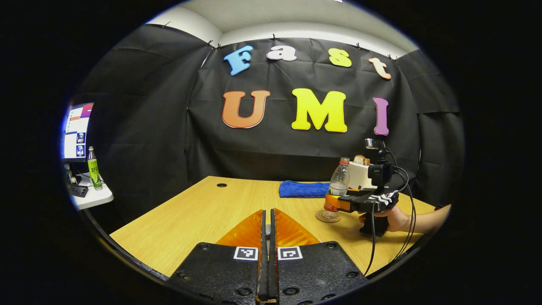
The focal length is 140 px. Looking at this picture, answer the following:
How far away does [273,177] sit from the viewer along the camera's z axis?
2.558 feet

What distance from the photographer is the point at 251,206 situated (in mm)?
454

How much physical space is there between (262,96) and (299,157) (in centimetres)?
48.2

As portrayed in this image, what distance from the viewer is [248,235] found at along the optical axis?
0.093 meters

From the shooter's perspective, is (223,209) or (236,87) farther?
(236,87)

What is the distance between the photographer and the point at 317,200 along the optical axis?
1.679ft

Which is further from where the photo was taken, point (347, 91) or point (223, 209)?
point (347, 91)

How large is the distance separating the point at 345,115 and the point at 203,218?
2.965 ft

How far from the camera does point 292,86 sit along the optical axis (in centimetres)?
73.6

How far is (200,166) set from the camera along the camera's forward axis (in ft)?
2.740

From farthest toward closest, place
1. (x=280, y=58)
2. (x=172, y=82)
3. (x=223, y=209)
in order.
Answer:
(x=280, y=58) → (x=172, y=82) → (x=223, y=209)

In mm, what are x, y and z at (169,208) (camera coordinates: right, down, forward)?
(-343, 204, 333)

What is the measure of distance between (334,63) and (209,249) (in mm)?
1156

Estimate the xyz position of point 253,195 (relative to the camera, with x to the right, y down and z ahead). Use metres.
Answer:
(-0.069, 0.190, 0.555)

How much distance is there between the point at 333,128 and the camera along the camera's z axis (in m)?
0.714

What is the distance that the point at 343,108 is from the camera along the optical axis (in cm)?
69.4

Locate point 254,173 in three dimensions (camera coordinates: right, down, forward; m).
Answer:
(-0.093, 0.116, 0.789)

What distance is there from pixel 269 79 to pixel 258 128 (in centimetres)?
40.1

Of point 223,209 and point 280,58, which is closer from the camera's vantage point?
point 223,209

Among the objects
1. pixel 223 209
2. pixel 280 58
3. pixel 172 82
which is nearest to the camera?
pixel 223 209

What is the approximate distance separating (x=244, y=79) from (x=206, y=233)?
0.977 m

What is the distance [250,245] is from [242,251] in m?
0.017

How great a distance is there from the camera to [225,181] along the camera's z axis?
0.712 meters
